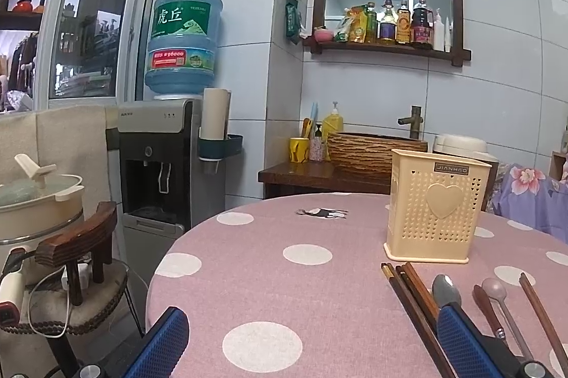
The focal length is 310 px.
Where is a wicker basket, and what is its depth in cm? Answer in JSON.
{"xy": [355, 152], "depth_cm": 101.7}
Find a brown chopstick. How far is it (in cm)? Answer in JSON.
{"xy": [534, 300], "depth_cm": 32.0}
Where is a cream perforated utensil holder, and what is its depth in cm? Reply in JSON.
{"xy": [436, 191], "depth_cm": 39.9}
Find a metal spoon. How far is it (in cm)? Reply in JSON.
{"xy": [492, 286], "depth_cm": 33.9}
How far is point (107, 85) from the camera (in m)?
0.89
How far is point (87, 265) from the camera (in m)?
0.48
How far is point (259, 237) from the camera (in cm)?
49.8
